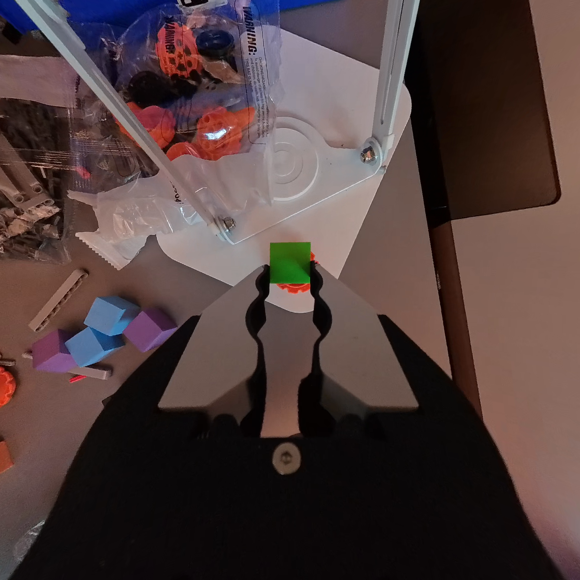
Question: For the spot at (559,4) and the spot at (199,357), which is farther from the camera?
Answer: The spot at (559,4)

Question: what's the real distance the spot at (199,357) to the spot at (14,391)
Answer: Approx. 0.288 m

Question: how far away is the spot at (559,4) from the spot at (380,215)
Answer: Approx. 0.240 m

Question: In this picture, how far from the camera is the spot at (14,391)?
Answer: Approx. 0.229 m

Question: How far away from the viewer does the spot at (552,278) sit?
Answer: Approx. 0.210 m

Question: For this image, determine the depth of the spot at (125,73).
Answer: Approx. 0.208 m

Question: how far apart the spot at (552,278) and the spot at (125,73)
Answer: Approx. 0.407 m

